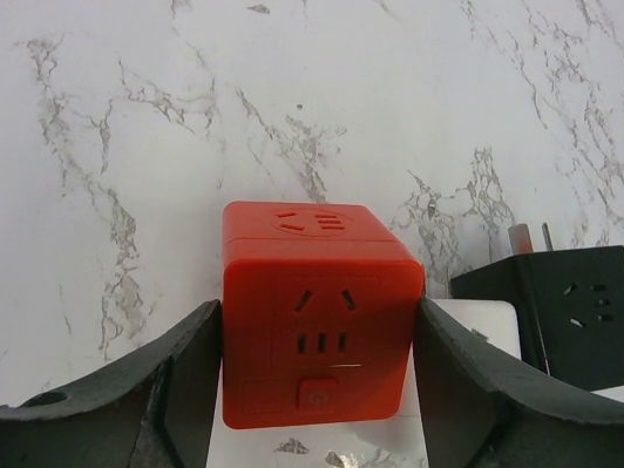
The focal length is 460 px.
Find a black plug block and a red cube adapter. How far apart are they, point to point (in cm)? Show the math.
Black plug block: pixel (582, 318), depth ~ 18.6 cm
Red cube adapter: pixel (318, 312), depth ~ 13.1 cm
Offset in the image plane ~ 10.7 cm
Depth offset = 18.6 - 13.1 = 5.5 cm
Distance = sqrt(offset in the image plane**2 + depth offset**2) = sqrt(10.7**2 + 5.5**2) = 12.0 cm
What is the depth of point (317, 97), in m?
0.249
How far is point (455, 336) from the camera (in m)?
0.112
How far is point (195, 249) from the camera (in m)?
0.214
